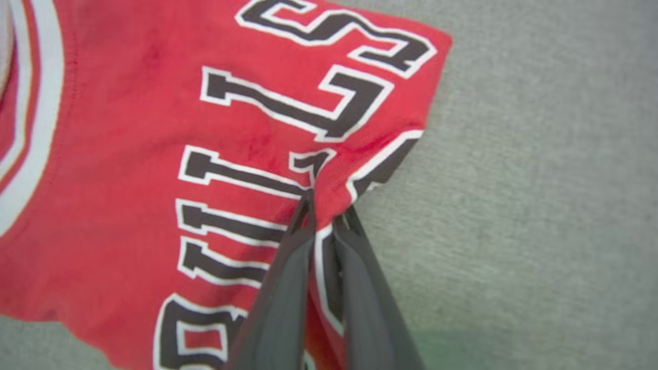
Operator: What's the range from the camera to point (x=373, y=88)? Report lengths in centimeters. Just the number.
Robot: 9.7
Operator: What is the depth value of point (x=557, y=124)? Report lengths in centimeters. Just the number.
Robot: 11.0
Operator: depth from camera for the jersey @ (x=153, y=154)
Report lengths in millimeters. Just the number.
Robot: 108
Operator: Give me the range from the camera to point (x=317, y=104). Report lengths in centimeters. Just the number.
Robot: 9.9
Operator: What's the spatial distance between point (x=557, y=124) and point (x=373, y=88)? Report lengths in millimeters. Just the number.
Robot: 88
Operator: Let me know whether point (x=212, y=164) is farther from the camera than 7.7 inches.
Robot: no
